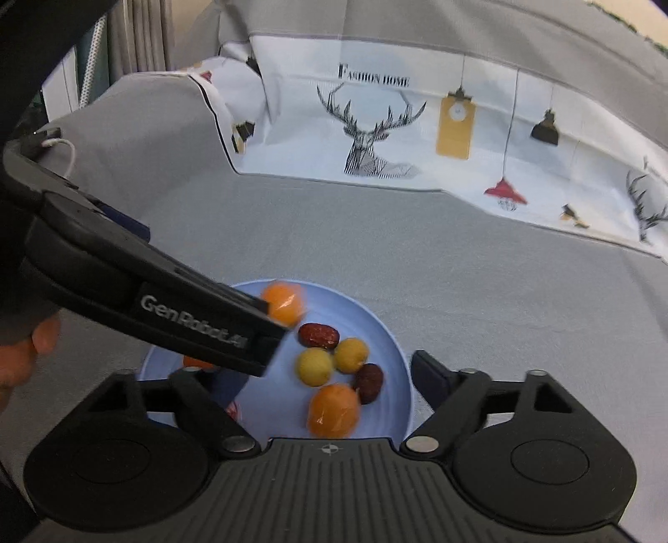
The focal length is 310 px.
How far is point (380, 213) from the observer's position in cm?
39.6

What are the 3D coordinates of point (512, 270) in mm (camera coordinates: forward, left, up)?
(330, -217, 11)

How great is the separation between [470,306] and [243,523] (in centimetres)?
29.7

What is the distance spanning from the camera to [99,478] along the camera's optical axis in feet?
0.12

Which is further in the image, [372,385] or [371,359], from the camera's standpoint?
[371,359]

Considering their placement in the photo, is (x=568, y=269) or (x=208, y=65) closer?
(x=568, y=269)

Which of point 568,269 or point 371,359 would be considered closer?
point 371,359

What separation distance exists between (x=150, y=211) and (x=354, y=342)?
0.906 feet

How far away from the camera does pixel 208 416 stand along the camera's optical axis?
6.7 centimetres

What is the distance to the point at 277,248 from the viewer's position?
339 mm

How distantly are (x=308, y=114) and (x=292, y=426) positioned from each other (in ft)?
1.59

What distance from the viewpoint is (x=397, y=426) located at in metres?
0.19

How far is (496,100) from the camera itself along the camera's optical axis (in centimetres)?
41.0

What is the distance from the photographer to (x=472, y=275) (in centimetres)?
32.2

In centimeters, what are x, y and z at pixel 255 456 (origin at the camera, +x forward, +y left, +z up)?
(5.5, 1.5, -3.6)

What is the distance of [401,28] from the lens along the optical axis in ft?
1.31

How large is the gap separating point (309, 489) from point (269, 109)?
1.855 ft
